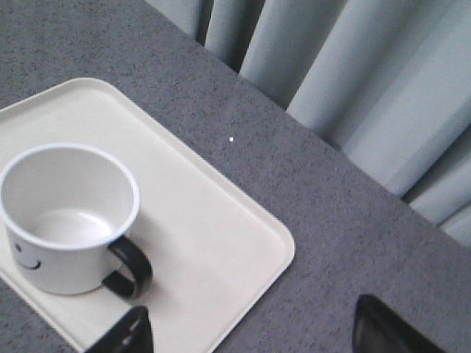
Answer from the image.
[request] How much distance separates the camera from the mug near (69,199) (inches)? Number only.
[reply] 15.2
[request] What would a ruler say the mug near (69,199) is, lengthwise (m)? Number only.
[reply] 0.118
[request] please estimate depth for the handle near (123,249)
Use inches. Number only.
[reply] 12.6
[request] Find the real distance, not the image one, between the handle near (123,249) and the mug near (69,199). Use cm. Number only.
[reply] 9.8
